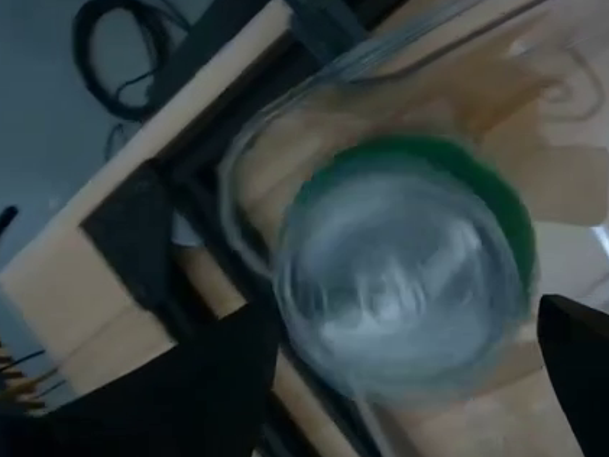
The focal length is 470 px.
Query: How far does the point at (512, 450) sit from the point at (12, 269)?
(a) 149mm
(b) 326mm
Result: b
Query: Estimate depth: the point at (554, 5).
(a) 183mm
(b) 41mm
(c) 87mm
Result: a
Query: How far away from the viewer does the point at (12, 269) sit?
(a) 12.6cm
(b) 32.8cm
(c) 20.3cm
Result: b
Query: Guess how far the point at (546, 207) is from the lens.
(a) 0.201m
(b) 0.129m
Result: a
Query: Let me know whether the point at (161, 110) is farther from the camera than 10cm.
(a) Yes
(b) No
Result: a
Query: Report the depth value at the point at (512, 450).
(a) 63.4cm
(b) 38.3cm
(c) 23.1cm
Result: c
